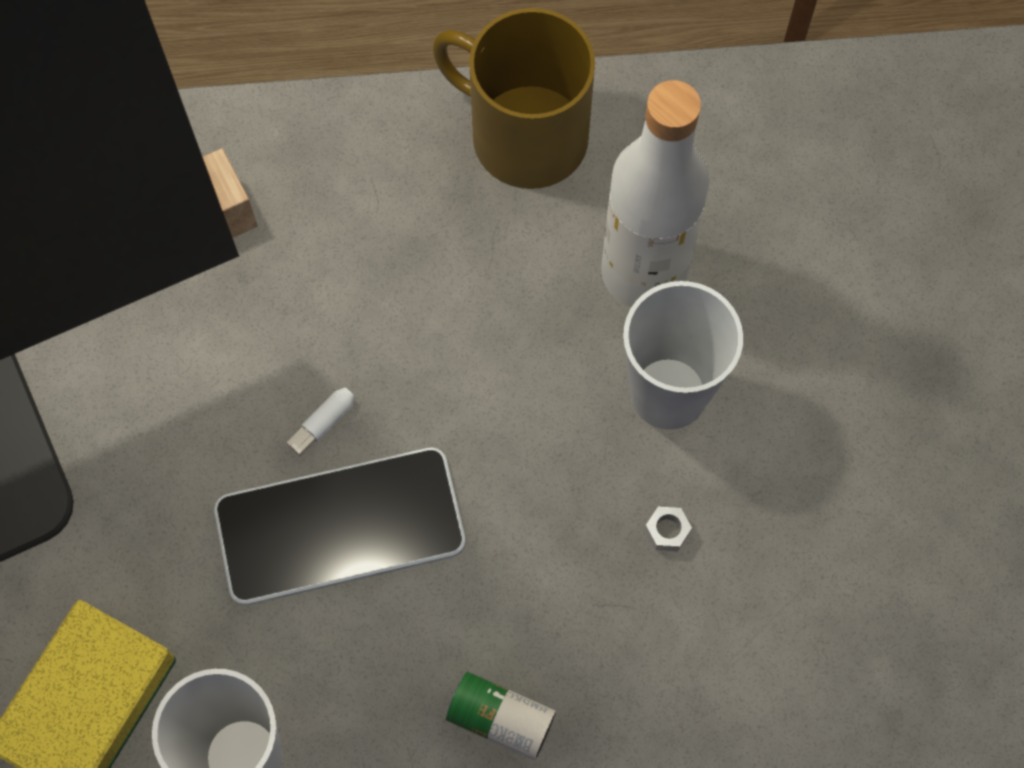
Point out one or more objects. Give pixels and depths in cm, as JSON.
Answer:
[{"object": "nut", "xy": [672, 516], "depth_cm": 110.3}, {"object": "phone", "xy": [338, 526], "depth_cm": 110.2}]

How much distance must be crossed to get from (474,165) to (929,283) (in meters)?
0.33

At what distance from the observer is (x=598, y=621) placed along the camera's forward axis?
1.09 metres

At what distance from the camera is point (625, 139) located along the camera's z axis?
1.21 meters

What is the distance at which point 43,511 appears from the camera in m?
1.10

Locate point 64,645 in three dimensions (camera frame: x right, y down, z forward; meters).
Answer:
(-0.278, 0.163, 1.053)

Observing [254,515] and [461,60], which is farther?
[461,60]

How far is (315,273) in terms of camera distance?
1.17 meters

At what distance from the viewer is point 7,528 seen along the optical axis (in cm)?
110.0

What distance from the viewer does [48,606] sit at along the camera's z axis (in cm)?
109.2

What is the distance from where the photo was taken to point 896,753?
1.06 meters

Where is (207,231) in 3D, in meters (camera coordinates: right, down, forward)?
(-0.182, -0.091, 1.010)

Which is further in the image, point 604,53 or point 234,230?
point 604,53

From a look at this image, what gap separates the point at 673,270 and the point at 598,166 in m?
0.13

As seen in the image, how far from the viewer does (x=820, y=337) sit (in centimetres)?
115.5

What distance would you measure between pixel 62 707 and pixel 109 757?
0.04 m

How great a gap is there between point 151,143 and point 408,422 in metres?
0.31

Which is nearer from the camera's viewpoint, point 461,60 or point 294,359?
point 294,359
